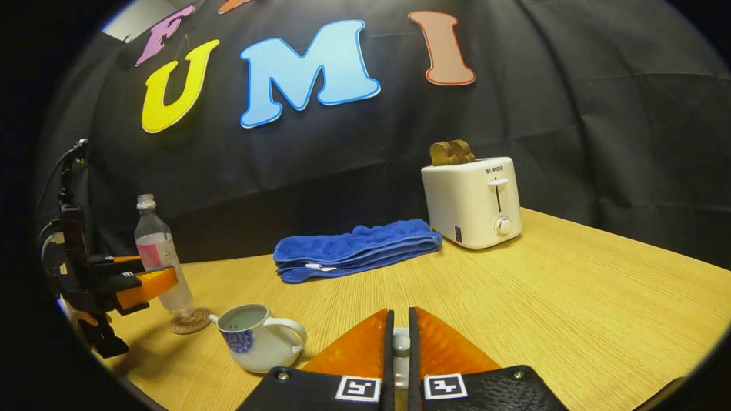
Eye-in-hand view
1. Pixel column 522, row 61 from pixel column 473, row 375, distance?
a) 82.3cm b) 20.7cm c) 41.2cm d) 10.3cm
a)
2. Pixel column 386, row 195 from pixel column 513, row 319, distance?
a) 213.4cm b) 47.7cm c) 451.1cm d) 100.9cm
b)
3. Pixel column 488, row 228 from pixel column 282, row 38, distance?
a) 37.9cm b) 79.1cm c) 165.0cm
b)
